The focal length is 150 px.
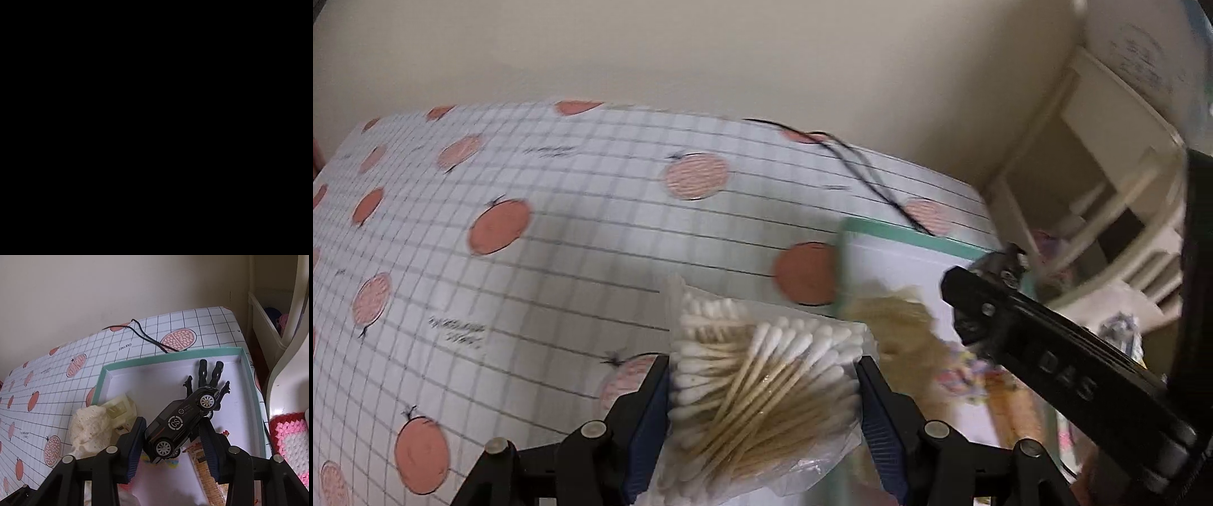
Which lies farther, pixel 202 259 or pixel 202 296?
pixel 202 296

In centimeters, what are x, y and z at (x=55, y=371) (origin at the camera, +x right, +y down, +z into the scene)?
(-29.7, -2.7, 38.7)

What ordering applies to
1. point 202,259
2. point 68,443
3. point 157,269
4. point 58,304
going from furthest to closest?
point 58,304, point 157,269, point 202,259, point 68,443

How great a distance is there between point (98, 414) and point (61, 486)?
0.443 ft

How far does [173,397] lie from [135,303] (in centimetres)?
31.4

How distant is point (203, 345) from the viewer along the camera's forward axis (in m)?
0.254

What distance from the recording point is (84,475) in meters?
0.066

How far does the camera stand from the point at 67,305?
0.405 m

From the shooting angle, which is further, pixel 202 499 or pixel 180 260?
pixel 180 260

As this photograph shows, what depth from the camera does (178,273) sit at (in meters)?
0.308

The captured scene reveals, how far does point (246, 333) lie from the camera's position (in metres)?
0.401

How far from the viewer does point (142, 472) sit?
172 mm

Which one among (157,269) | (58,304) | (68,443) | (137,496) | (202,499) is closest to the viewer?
(202,499)

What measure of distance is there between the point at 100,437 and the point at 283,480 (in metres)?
0.175

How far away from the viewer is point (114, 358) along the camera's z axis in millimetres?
313

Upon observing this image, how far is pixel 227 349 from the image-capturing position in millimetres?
193

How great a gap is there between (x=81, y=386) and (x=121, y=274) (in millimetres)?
293

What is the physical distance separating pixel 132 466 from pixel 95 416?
0.120 m

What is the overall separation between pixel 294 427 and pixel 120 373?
0.951 ft

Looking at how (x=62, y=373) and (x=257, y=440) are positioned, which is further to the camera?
(x=62, y=373)

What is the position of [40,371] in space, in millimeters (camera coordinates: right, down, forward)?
(-408, -33, 436)

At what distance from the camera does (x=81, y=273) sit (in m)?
0.316

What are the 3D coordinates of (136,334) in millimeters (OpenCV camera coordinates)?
(-40, -101, 332)
